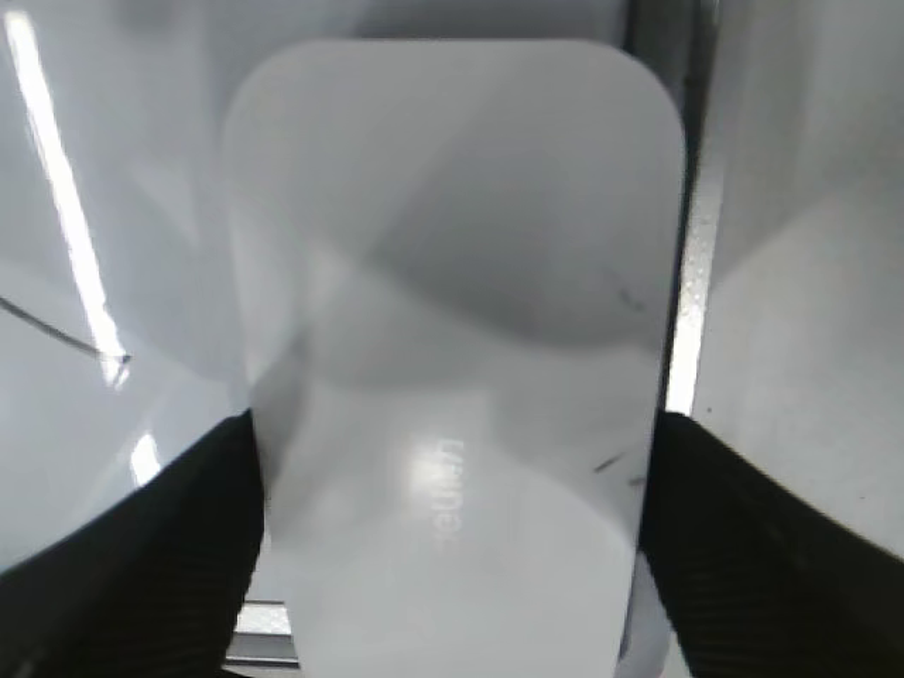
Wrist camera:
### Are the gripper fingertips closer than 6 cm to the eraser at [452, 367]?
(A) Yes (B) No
A

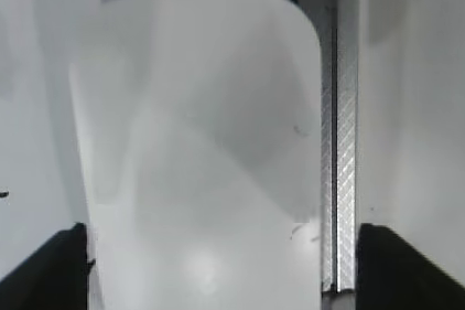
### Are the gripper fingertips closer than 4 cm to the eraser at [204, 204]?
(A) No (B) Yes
B

